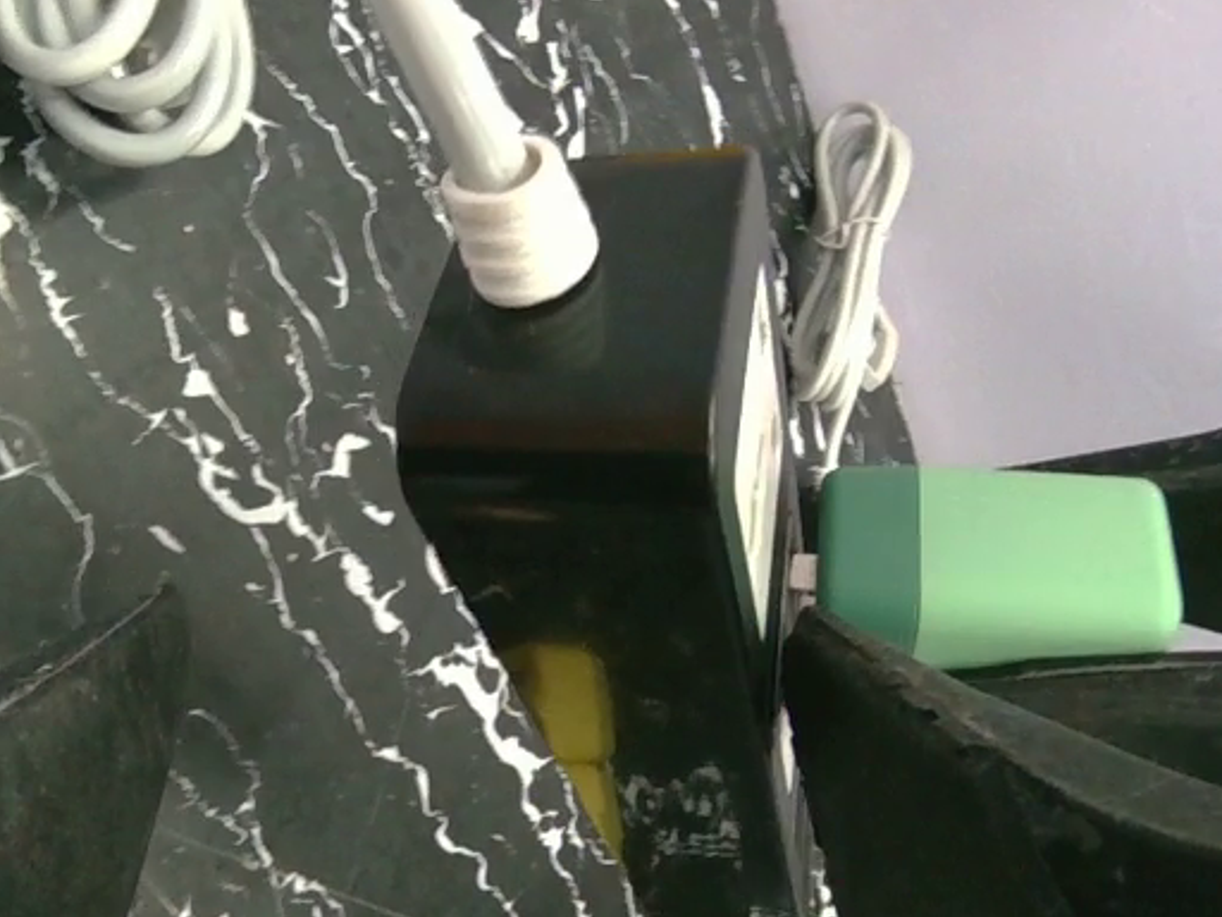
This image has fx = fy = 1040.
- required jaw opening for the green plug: 3 cm.
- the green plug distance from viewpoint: 14 cm.
